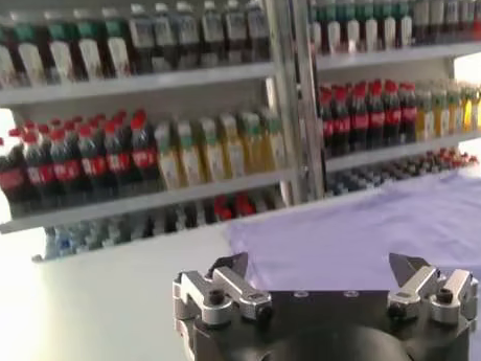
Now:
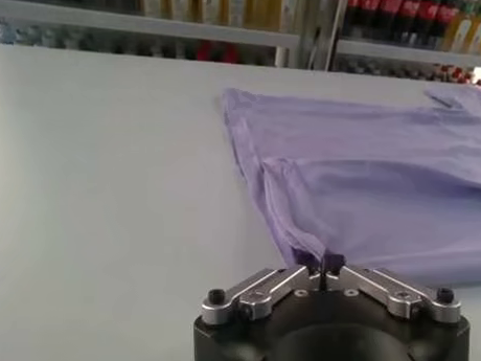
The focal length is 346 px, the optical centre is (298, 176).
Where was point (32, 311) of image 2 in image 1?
out of view
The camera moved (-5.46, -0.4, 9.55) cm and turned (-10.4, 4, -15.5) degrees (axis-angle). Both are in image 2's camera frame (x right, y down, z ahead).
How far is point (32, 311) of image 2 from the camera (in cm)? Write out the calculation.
Same point in image 1: out of view, so can't triangulate
Depth by eye ≈ 17.5 cm
